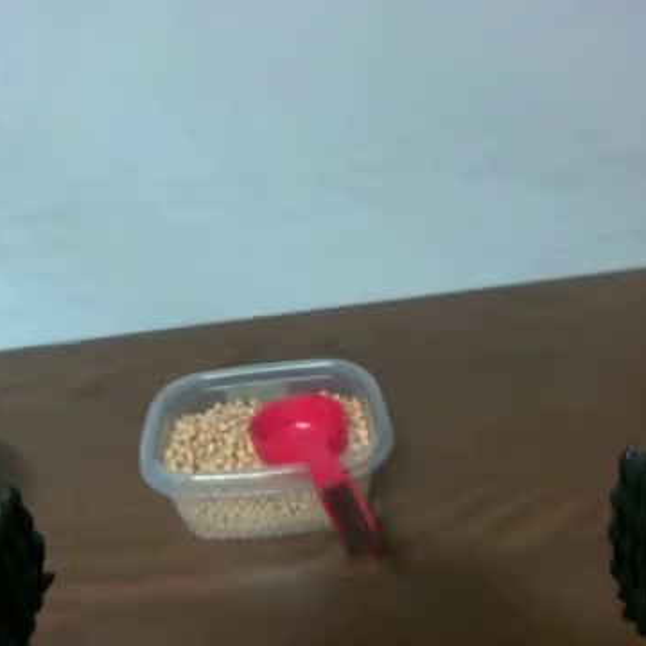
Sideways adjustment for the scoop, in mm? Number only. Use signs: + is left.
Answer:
5
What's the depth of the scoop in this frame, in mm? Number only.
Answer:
406
